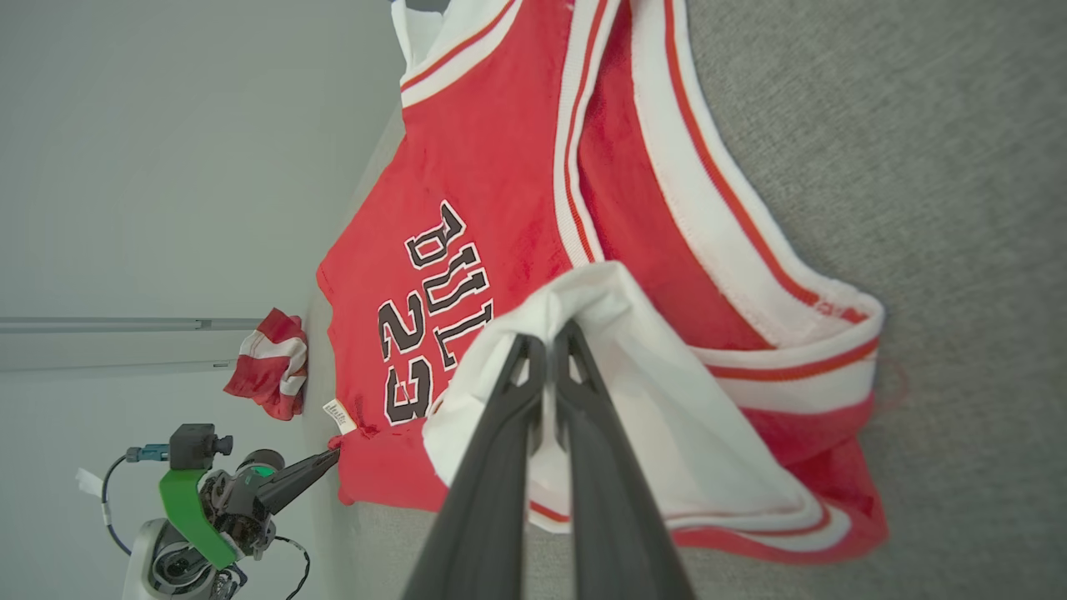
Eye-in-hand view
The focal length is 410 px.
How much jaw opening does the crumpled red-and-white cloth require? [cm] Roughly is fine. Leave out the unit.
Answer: 9
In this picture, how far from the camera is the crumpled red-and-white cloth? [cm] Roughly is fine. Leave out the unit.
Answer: 54
